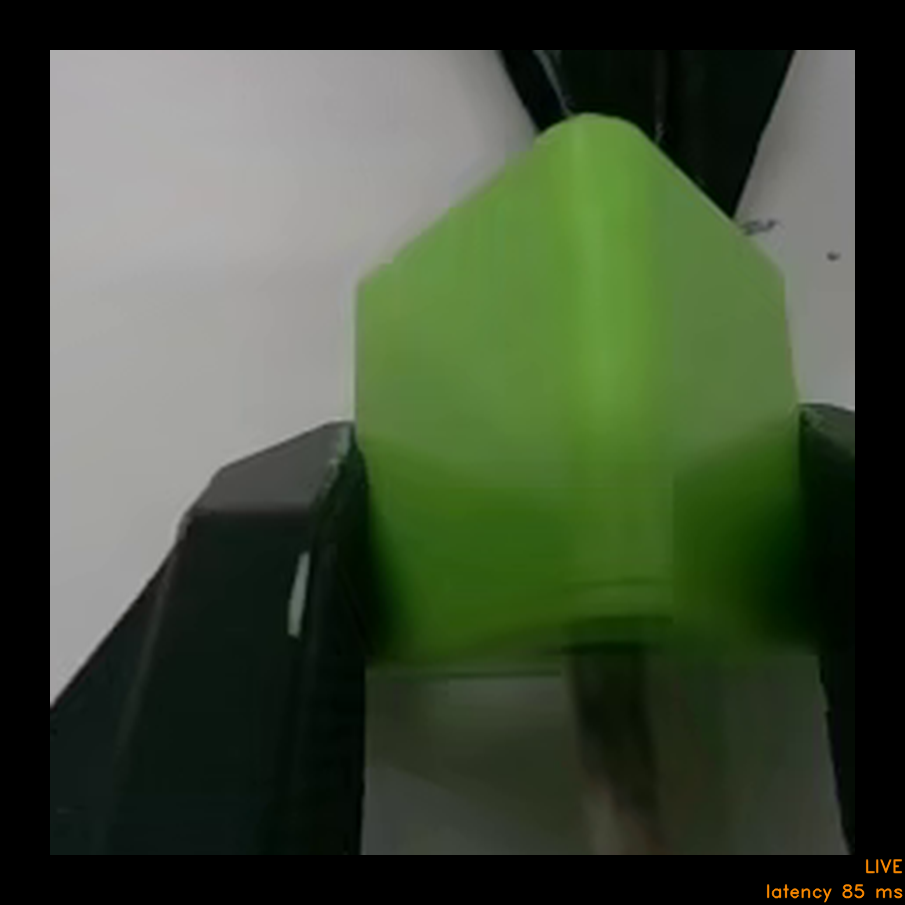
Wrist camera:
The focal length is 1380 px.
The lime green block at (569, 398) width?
1 inch
